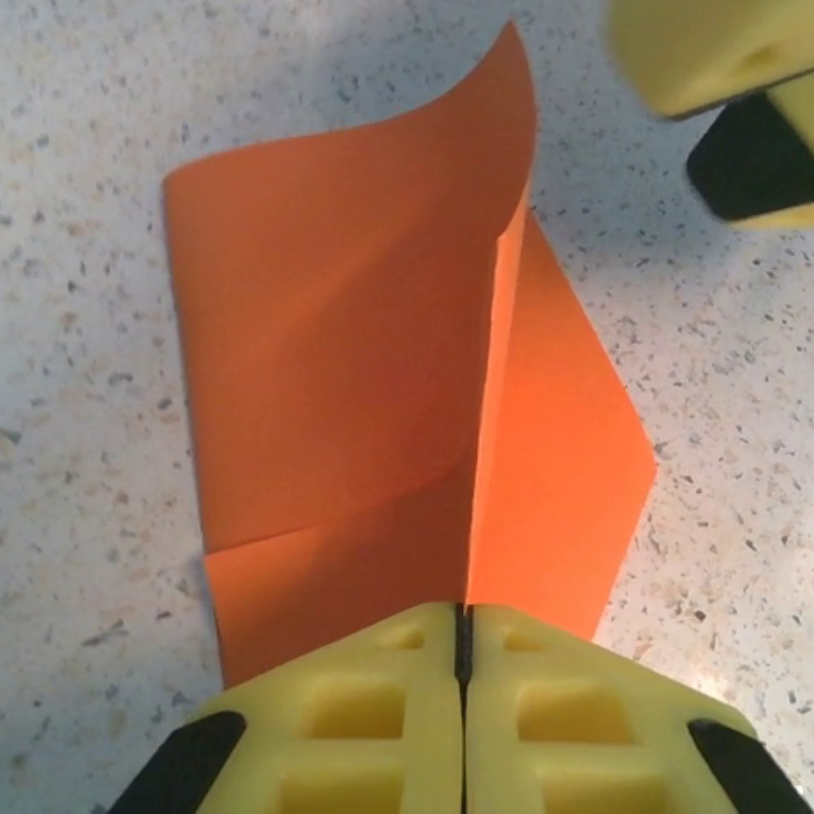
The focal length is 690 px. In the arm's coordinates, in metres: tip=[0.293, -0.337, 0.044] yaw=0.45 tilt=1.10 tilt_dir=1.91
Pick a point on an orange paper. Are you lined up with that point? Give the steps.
Orange paper: at (418, 434)
Spot straight below the gripper: (427, 691)
Error right in the image ~ -0.005 m
Error up in the image ~ 0.050 m
Image right, in the arm's axes = (cos(yaw), sin(yaw)) = (cos(0.45), sin(0.45)) = (0.900, 0.435)
Image up, in the arm's axes = (-sin(yaw), cos(yaw)) = (-0.435, 0.900)
Move = error right * image right + error up * image up = -0.005 * (0.900, 0.435) + 0.050 * (-0.435, 0.900) = (-0.026, 0.043) m
New position = tip + move = (0.293, -0.337) + (-0.026, 0.043) = (0.267, -0.294) m
Distance to move = sqrt((-0.026)**2 + 0.043**2) = 0.050 m
Lined up (within 0.02 m)? 0.050 >= 0.02, so no
